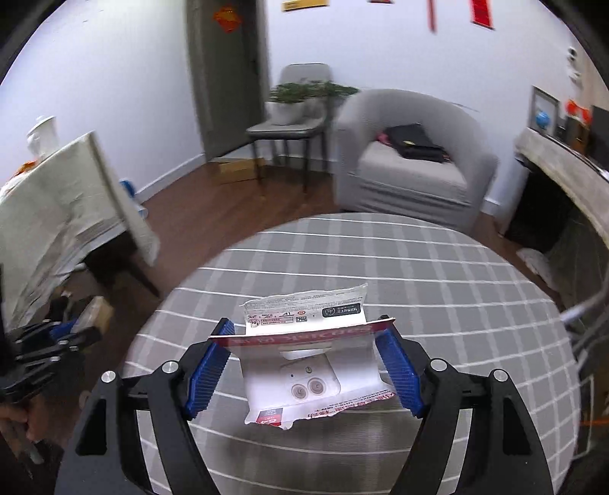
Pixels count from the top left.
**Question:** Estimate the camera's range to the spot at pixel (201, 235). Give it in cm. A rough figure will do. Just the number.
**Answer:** 117

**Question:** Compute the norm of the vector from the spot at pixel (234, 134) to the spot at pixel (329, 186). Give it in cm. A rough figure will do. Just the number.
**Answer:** 149

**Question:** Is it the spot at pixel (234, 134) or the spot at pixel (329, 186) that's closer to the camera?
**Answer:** spot at pixel (329, 186)

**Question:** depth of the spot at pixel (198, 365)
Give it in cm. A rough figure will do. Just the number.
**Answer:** 8

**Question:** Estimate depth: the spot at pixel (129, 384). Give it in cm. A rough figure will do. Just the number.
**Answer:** 6

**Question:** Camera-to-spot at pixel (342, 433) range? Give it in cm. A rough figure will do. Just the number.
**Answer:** 13

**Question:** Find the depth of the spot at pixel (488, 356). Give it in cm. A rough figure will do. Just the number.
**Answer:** 15

